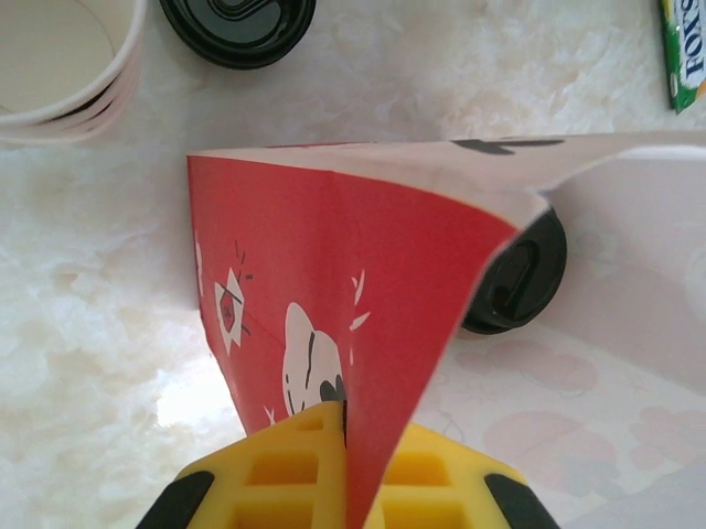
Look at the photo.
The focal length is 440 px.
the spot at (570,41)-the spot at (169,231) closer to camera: the spot at (169,231)
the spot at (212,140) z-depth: 0.28 meters
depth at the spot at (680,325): 0.21 meters
